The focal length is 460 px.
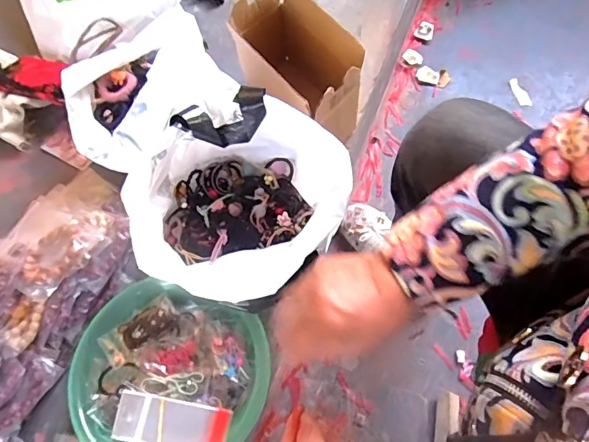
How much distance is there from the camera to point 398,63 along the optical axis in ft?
3.50

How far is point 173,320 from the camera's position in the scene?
0.61 m

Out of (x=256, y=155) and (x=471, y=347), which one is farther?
(x=471, y=347)

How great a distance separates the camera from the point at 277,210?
0.68 m

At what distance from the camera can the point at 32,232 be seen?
67.3cm

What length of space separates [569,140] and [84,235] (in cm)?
57.8

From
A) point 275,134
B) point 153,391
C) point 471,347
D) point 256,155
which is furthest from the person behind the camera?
point 471,347

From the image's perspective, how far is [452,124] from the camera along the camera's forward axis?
43.4 cm

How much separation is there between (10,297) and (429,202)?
537 mm

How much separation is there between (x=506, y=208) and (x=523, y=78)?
845mm

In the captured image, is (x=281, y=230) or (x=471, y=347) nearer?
(x=281, y=230)

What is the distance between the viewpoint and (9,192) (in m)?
0.76

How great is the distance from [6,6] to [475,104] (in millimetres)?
942

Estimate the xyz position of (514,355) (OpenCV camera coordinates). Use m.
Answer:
(0.156, 0.095, 0.326)

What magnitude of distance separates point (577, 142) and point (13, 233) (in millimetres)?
723

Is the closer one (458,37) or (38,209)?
(38,209)

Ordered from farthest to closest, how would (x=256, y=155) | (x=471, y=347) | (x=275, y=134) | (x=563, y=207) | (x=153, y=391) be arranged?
(x=471, y=347) > (x=256, y=155) > (x=275, y=134) > (x=153, y=391) > (x=563, y=207)

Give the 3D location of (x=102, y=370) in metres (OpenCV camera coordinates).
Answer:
(-0.236, 0.183, 0.591)

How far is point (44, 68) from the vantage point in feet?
2.59

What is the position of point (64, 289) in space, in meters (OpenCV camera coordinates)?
(-0.301, 0.089, 0.626)

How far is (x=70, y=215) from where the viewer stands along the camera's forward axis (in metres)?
0.68

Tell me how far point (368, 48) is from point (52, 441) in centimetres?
77.9

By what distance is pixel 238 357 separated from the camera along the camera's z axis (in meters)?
0.59
